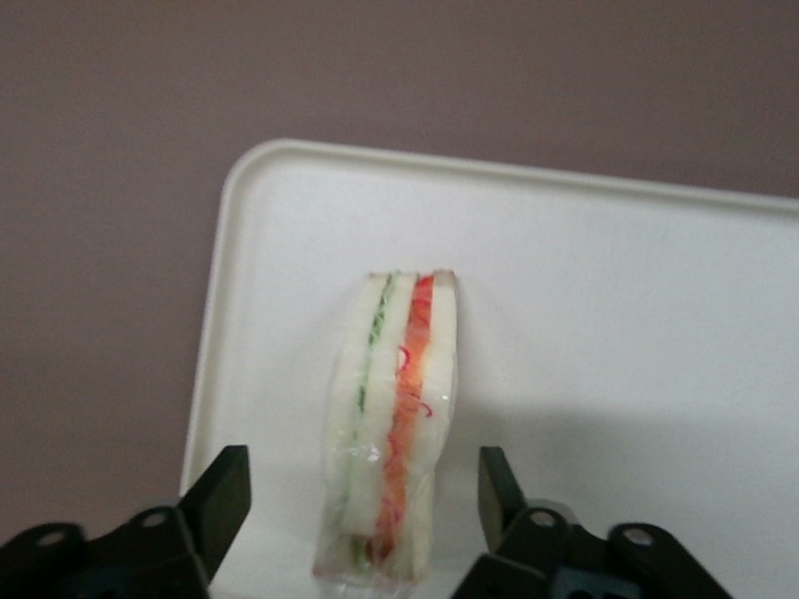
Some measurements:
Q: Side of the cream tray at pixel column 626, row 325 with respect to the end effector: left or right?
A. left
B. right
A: B.
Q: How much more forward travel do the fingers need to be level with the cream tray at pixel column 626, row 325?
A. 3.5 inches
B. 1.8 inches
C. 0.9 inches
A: A.
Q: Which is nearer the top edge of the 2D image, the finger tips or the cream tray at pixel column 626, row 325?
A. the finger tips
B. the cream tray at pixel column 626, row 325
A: B.
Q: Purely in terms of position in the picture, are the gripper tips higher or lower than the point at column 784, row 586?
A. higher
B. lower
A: A.
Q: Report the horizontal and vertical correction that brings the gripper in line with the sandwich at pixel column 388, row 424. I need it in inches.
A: right 0.3 inches, up 0.2 inches
